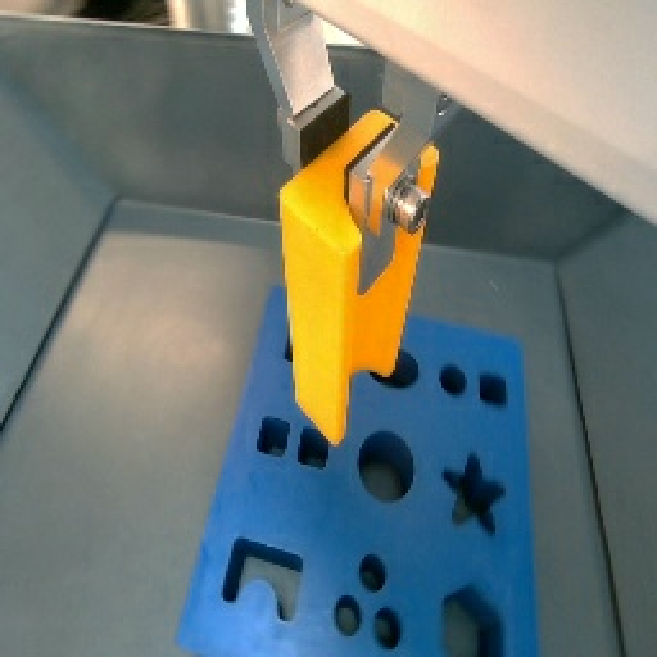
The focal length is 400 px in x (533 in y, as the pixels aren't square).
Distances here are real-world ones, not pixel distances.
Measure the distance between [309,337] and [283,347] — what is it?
19.9 cm

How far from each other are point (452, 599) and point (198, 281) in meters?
0.34

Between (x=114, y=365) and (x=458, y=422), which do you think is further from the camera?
(x=114, y=365)

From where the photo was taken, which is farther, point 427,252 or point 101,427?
point 427,252

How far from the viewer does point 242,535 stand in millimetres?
285

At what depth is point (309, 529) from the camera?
0.940 feet

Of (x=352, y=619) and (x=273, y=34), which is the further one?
(x=352, y=619)

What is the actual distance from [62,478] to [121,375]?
0.276 feet

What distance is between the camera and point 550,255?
0.45 metres

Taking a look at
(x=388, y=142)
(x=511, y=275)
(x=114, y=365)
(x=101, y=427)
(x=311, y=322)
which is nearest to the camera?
(x=388, y=142)

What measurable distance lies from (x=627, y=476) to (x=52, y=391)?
1.691 feet

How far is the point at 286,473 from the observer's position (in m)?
0.30

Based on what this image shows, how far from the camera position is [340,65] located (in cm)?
38.6

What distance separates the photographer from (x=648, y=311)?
332 millimetres

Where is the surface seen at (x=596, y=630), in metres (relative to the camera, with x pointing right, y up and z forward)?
(0.209, -0.172, 0.302)

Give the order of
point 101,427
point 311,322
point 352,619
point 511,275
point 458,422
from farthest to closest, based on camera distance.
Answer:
point 511,275, point 101,427, point 458,422, point 352,619, point 311,322

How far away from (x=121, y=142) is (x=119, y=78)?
2.32 inches

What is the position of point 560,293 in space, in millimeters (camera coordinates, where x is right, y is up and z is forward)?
(263, 28, 437)

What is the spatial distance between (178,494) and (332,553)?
0.15 metres

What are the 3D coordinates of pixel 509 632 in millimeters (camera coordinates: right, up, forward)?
(123, -149, 258)

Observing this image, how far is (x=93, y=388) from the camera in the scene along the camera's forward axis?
0.39 metres

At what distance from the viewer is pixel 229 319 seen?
1.397 feet

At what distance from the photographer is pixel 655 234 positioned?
0.34m
